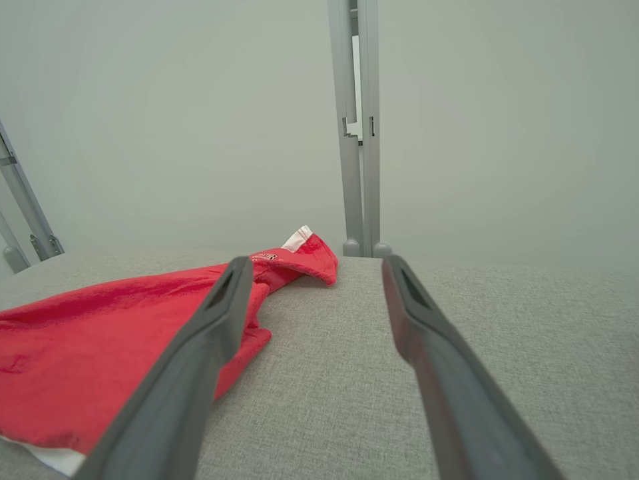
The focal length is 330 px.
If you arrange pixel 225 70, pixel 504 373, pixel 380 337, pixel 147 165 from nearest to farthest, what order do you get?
pixel 504 373
pixel 380 337
pixel 225 70
pixel 147 165

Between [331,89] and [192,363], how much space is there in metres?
0.640

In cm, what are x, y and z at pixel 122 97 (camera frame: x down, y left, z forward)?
(-33.7, 46.5, 74.7)

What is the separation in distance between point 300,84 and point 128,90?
423 millimetres

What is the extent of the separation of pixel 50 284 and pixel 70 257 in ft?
0.371

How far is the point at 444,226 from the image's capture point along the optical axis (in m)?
0.678

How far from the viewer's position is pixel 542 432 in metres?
0.204

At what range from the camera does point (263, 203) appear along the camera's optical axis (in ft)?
2.553

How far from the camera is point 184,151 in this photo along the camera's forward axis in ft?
2.525

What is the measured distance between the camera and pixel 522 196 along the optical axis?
2.007ft

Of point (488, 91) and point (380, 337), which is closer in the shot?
point (380, 337)

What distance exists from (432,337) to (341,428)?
17.1cm

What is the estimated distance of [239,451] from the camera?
8.20 inches

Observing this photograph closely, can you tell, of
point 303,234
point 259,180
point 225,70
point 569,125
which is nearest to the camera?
point 303,234

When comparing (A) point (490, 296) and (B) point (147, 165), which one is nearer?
(A) point (490, 296)

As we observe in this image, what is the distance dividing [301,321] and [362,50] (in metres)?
0.499

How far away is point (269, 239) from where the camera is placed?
2.687ft

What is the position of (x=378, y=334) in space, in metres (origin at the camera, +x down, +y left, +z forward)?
(0.083, -0.052, 0.291)

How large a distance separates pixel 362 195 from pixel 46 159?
91.2 cm

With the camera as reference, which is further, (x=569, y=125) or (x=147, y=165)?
(x=147, y=165)

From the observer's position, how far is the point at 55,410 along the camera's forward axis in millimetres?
211

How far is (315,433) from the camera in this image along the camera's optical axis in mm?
215

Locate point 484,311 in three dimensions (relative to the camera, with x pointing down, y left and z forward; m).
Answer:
(0.066, -0.153, 0.310)
